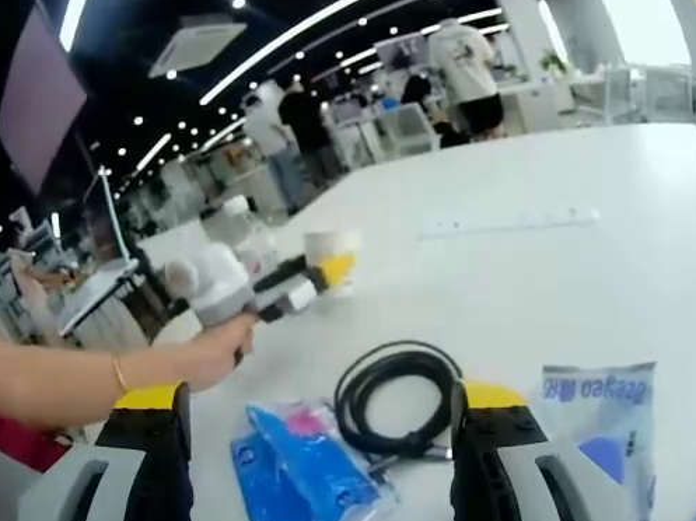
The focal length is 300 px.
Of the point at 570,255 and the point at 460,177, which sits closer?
the point at 570,255

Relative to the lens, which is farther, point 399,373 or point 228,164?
point 228,164

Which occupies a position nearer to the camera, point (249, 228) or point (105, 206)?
point (249, 228)

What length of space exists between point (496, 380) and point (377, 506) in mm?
133

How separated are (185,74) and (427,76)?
3235 millimetres

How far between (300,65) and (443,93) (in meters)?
3.14

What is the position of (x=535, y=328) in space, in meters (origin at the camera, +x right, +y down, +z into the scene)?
(0.173, 0.062, 0.228)

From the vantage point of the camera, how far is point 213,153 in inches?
165.15

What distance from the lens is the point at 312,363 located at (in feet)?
1.01

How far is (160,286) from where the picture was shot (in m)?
0.77

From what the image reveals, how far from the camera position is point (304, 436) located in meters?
0.21

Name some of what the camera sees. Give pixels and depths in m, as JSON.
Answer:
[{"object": "white power strip", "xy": [509, 223], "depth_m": 0.394}, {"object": "cup", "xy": [332, 259], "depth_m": 0.333}]

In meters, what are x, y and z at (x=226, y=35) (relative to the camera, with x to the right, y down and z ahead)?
(-1.294, -2.544, 2.419)

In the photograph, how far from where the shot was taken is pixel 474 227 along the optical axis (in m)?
0.43

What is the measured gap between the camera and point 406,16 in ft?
13.12

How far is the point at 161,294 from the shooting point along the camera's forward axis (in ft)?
2.57

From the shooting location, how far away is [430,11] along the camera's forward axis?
384.3 centimetres

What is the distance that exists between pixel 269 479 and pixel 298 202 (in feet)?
11.93
